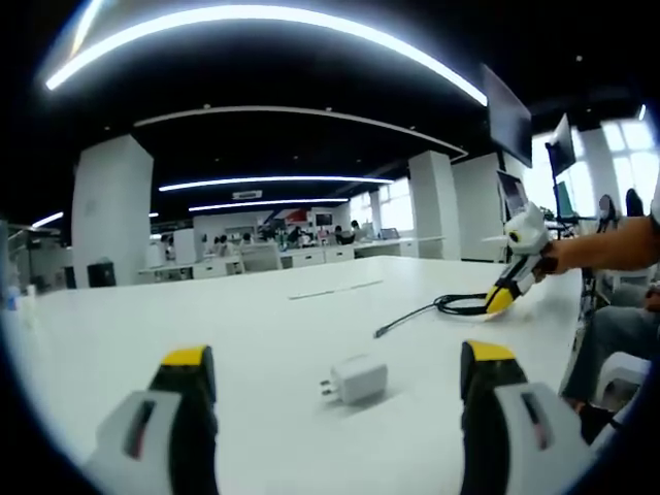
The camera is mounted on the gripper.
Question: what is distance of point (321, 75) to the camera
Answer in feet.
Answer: 6.6 feet.

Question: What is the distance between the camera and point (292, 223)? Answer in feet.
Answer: 19.9 feet.

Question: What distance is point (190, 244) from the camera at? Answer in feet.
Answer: 6.8 feet.

